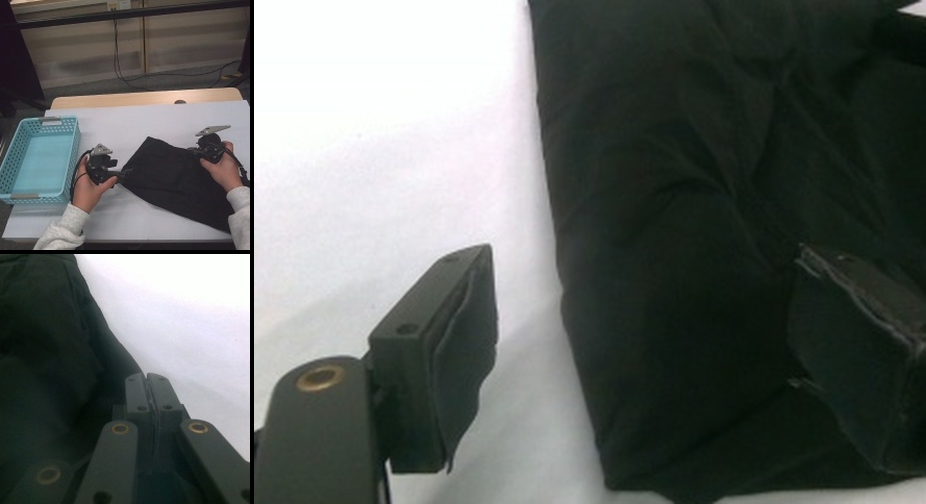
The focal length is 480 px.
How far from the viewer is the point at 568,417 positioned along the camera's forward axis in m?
0.125

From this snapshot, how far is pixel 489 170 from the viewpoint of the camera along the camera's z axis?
162mm

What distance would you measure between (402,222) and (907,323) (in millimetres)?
130

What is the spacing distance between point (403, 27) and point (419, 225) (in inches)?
3.74

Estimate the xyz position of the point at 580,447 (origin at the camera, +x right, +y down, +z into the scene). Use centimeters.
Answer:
(-0.2, 5.0, 12.1)

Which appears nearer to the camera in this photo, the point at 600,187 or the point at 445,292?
the point at 445,292

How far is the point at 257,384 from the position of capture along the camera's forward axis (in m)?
0.115

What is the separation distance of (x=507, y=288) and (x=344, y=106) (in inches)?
3.45

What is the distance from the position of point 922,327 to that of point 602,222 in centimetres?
8.1

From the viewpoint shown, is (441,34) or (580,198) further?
(441,34)

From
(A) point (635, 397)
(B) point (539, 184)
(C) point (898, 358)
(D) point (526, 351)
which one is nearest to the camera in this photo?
(C) point (898, 358)

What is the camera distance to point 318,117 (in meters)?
0.158

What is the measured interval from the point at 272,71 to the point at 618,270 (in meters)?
0.141

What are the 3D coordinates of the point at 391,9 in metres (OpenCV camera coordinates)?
(-0.081, -0.099, 0.193)

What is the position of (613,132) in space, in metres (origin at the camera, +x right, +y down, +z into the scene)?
(0.008, -0.040, 0.160)

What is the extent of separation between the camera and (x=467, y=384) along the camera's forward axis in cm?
7.8

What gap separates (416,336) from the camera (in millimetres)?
65

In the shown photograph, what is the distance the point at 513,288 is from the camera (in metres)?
0.142

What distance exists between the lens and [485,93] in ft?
0.592

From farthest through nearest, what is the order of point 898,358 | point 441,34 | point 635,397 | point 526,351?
point 441,34, point 526,351, point 635,397, point 898,358

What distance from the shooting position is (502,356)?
131mm

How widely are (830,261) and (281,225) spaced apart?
142 millimetres

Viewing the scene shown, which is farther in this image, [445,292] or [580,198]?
[580,198]
